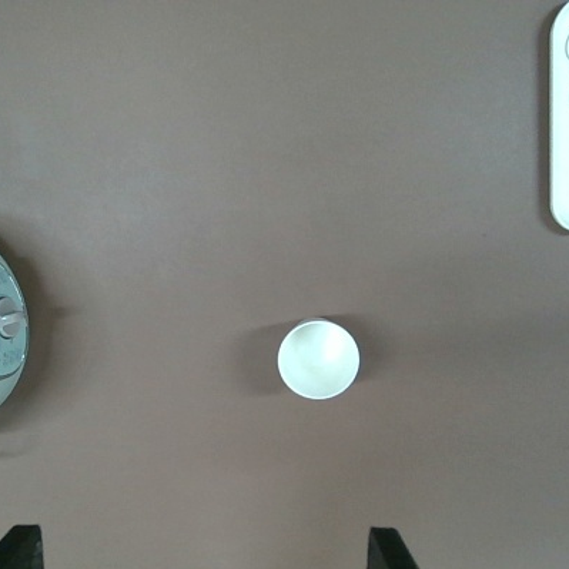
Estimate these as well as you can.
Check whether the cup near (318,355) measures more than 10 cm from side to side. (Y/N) N
